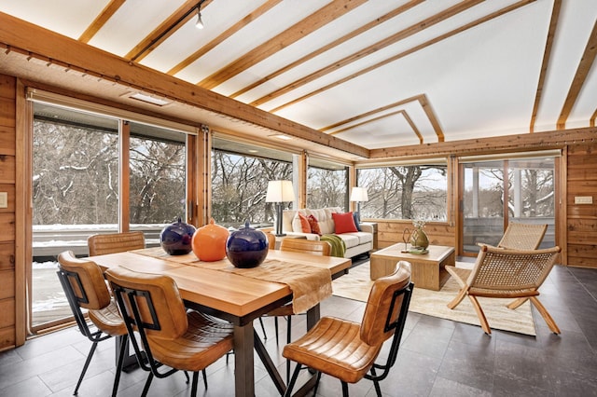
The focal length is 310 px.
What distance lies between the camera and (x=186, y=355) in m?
1.40

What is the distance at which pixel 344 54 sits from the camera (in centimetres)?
325

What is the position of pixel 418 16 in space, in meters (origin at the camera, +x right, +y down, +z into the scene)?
(1.06, -1.62, 2.76)

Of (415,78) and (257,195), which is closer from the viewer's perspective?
(415,78)

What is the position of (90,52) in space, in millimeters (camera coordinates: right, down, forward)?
(-1587, -1116, 2381)

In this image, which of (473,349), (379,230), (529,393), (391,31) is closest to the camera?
(529,393)

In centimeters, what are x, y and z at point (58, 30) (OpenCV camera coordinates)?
(-178, -125, 231)

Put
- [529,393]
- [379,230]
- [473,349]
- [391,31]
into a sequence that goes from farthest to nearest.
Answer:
[379,230]
[391,31]
[473,349]
[529,393]

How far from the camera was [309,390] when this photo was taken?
189cm

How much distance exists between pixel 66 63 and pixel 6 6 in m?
0.43

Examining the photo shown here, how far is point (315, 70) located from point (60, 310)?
3658 millimetres

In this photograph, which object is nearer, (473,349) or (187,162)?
(473,349)

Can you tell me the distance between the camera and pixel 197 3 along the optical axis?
2.20 metres

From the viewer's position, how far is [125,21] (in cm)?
230

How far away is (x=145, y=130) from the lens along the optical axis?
3566 millimetres

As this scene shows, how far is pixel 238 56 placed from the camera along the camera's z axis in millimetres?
2994

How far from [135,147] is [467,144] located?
232 inches

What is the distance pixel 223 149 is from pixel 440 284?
356 cm

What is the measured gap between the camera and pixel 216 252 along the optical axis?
201cm

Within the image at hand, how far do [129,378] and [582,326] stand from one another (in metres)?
3.76

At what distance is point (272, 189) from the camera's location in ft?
14.3

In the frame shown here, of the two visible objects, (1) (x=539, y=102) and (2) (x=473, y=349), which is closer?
(2) (x=473, y=349)

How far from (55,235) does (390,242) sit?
6.16 m
